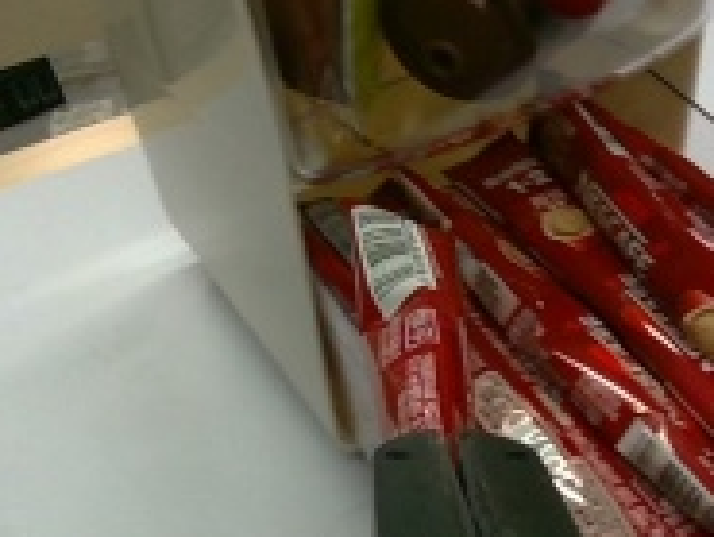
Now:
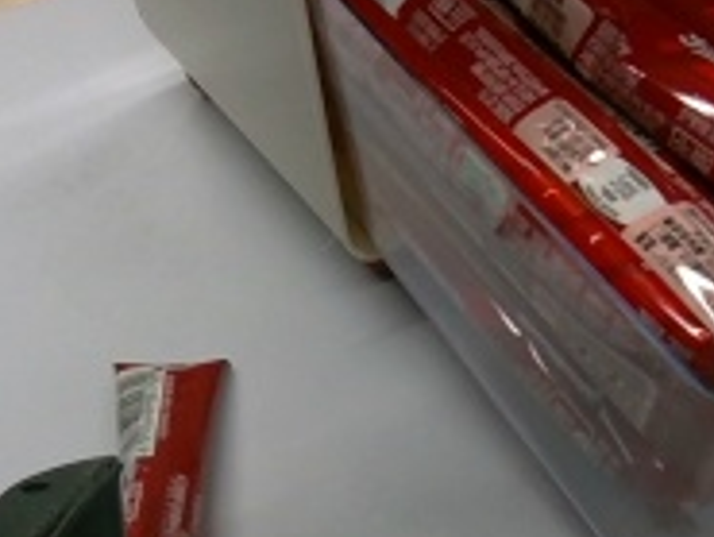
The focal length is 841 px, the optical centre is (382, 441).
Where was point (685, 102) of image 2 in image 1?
[580, 374]
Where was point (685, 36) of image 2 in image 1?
[584, 317]
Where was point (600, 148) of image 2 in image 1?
[519, 409]
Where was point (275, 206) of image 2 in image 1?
[278, 384]
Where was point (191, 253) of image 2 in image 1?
[209, 423]
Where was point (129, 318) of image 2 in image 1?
[160, 481]
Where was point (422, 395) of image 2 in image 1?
out of view
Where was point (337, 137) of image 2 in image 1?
[332, 370]
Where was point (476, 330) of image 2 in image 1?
hidden
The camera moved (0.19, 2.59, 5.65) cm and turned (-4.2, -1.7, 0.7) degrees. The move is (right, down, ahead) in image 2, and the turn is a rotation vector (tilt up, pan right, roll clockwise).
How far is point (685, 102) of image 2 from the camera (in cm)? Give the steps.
Same point in image 1: (580, 374)
Lens distortion: small
With the camera's turn undone = (580, 374) rotated by (4.2, 1.7, -0.7) degrees = (607, 308)
Shift in y = 308 - 102 = 206 px
Pixels from centre = 308 - 441 = -133 px
Depth = (focal length · move down - pixels from centre · move ahead) / shift = (841 · 2.59 - (-133) · 5.65) / 206 = (2178.19 - (-751.45)) / 206 = 2929.64 / 206 = 14.2 cm
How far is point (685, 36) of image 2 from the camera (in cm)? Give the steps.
Same point in image 1: (584, 317)
Lens distortion: small
With the camera's turn undone = (584, 317) rotated by (4.2, 1.7, -0.7) degrees = (612, 249)
Shift in y = 249 - 36 = 213 px
Pixels from centre = 249 - 441 = -192 px
Depth = (focal length · move down - pixels from centre · move ahead) / shift = (841 · 2.59 - (-192) · 5.65) / 213 = (2178.19 - (-1084.8)) / 213 = 3262.99 / 213 = 15.3 cm
